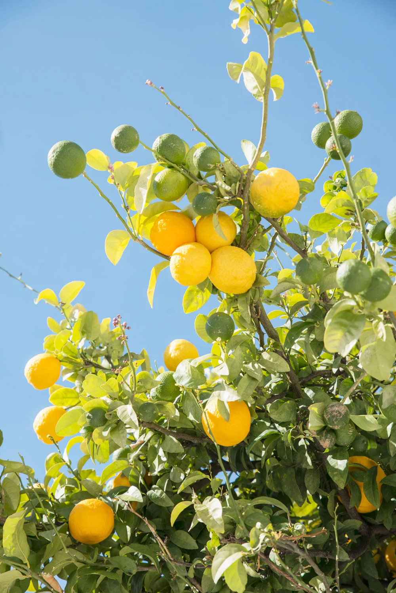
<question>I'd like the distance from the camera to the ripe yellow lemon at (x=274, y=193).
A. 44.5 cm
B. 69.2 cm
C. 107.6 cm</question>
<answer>C. 107.6 cm</answer>
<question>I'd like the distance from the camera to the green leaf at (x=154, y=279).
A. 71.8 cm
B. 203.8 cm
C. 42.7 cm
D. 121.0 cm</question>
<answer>D. 121.0 cm</answer>
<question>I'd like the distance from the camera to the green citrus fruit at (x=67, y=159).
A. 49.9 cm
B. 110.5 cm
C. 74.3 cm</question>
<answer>B. 110.5 cm</answer>
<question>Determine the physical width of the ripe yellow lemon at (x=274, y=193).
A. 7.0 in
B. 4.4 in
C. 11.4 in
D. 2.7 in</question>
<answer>D. 2.7 in</answer>
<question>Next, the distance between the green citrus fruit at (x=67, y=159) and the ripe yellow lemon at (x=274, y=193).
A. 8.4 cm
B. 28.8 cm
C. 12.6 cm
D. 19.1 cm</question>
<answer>B. 28.8 cm</answer>
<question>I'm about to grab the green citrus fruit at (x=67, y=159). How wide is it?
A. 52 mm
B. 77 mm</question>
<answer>A. 52 mm</answer>
